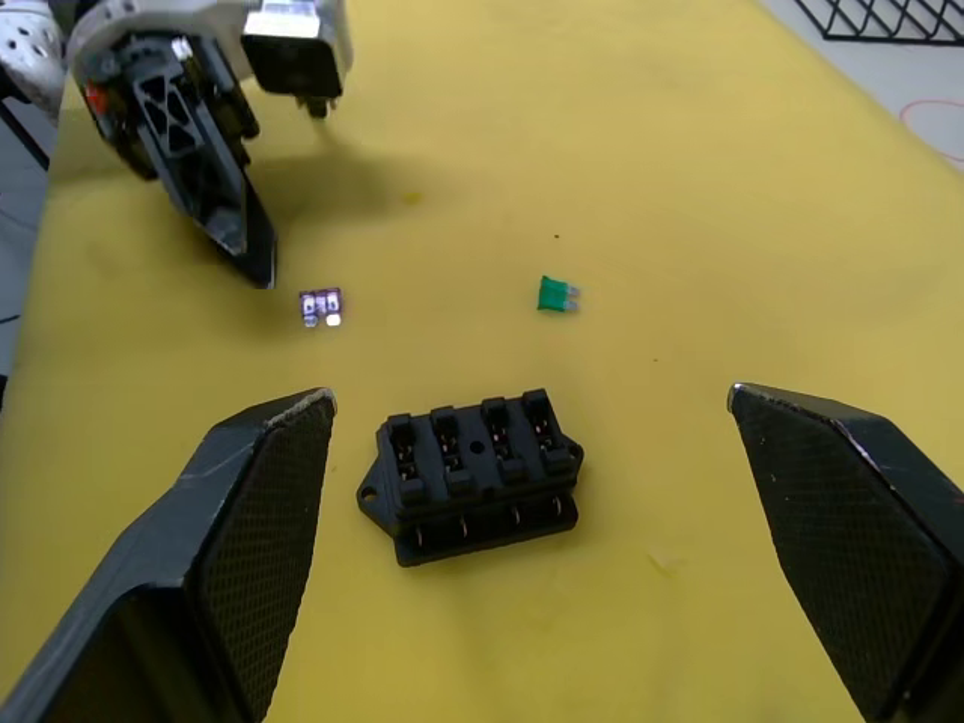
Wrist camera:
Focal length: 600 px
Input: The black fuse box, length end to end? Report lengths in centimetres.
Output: 8.3 cm
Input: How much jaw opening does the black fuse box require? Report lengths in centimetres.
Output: 4.8 cm
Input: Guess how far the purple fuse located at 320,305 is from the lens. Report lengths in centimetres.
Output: 25.9 cm
